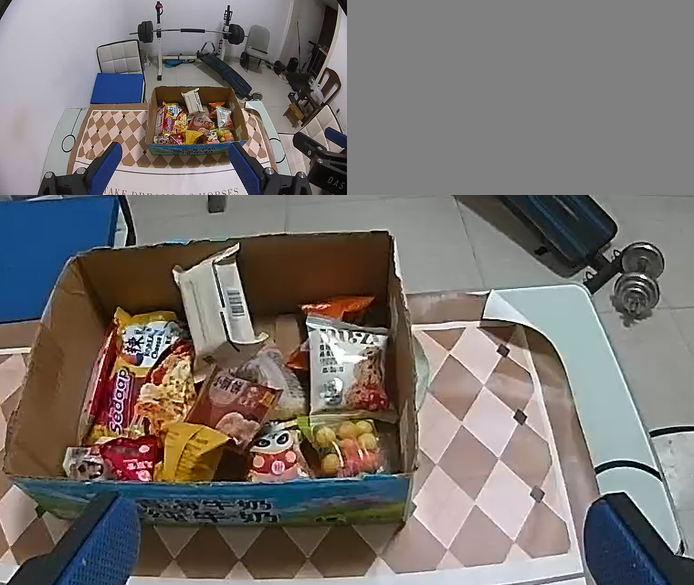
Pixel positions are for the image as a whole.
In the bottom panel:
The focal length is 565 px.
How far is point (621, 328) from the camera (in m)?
1.56
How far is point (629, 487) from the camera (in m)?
0.49
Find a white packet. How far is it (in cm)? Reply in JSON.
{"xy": [213, 304], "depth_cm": 51.9}
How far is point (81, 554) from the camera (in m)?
0.09
